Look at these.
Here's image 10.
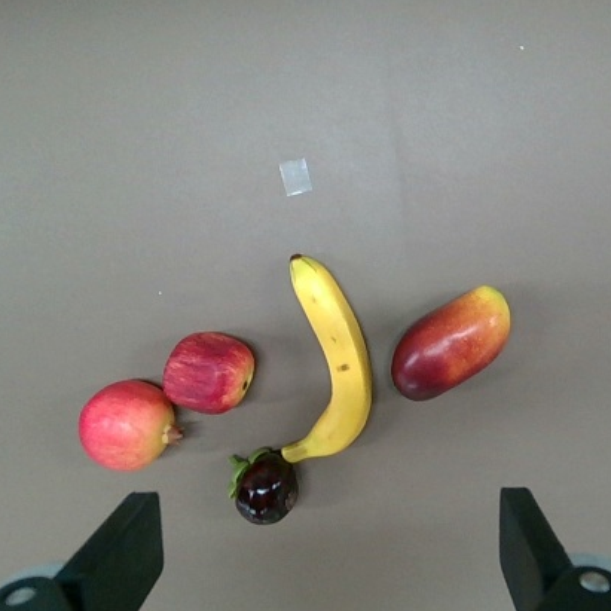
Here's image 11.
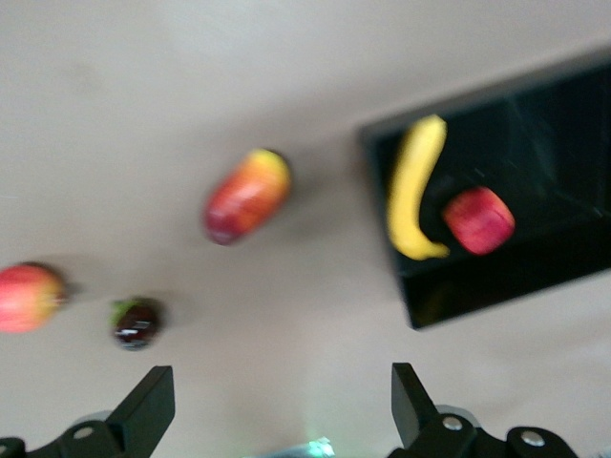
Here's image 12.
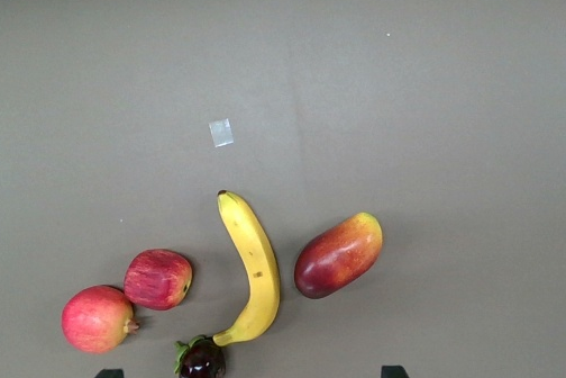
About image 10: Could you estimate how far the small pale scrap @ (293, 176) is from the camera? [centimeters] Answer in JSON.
{"answer_cm": 52.2}
